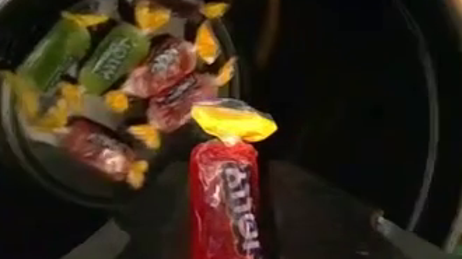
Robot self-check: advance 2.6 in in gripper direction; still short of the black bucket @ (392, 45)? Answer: No
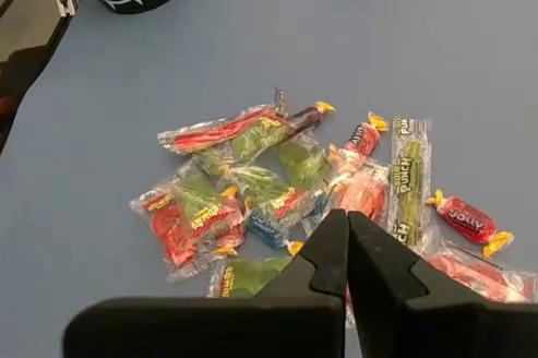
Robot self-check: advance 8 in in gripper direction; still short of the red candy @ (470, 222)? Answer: No
